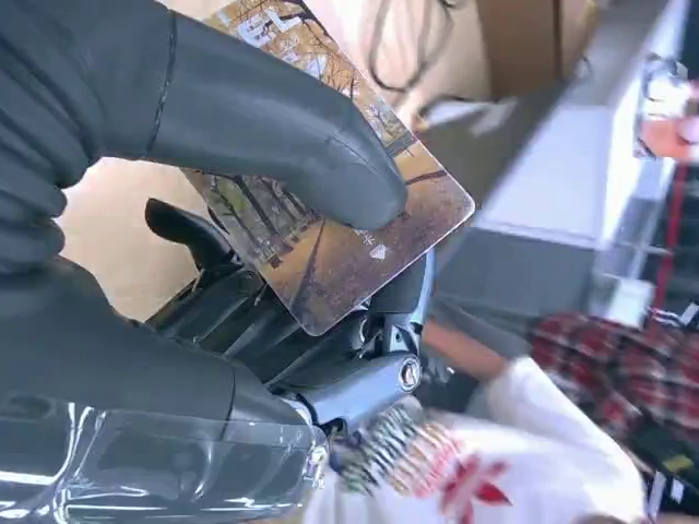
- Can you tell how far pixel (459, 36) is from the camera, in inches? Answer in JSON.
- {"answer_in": 27.6}
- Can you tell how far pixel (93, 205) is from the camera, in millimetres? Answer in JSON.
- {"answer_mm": 351}
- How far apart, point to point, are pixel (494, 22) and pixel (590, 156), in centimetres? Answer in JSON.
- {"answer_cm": 30.4}
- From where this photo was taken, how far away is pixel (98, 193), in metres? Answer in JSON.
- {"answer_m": 0.352}
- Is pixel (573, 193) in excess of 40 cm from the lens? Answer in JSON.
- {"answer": true}
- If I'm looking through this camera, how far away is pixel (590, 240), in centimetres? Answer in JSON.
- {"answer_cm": 63.7}
